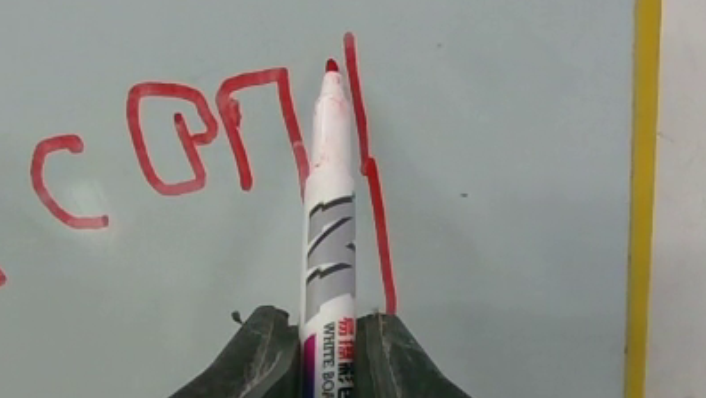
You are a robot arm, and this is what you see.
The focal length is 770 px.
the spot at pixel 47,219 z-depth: 7 in.
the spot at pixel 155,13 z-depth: 7 in.
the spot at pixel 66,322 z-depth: 8 in.
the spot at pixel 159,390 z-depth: 8 in.
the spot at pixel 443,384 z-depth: 4 in.
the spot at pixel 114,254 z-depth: 8 in.
